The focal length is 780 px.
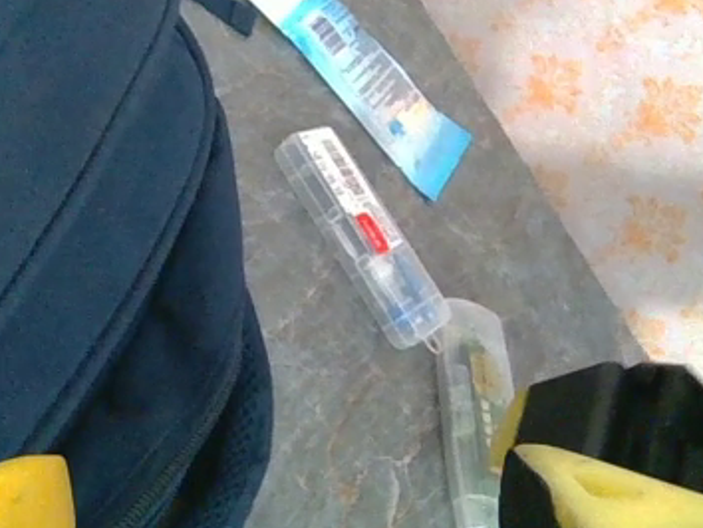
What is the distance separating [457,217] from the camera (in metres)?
0.516

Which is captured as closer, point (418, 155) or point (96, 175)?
point (96, 175)

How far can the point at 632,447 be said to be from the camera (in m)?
0.280

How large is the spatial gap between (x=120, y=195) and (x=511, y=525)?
14.5 centimetres

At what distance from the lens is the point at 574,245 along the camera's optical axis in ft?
2.033

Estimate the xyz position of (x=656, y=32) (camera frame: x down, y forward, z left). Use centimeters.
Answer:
(-17.9, 61.4, -23.5)

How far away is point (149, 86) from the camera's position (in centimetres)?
22.5

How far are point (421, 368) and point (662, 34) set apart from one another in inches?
14.38

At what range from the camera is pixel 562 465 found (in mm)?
89

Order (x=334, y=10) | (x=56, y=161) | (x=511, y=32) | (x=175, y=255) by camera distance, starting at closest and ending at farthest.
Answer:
(x=56, y=161)
(x=175, y=255)
(x=334, y=10)
(x=511, y=32)

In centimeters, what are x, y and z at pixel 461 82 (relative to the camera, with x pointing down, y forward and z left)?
(-14.6, 62.7, -8.8)

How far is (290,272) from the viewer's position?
0.378m

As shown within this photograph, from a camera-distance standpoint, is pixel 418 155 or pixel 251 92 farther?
pixel 418 155

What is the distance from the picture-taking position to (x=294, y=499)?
315 millimetres

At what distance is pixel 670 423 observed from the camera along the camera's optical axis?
0.275 metres

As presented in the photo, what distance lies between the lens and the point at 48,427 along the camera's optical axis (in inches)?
6.90

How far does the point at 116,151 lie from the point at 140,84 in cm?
2.6

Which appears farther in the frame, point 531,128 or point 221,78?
point 531,128

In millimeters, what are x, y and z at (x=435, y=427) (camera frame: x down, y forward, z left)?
(80, 397, -41)

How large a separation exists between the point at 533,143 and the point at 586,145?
0.046m

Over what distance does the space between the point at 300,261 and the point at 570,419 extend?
0.152 m

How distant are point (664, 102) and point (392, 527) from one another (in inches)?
16.89

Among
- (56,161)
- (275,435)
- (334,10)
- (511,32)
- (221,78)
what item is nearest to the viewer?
(56,161)
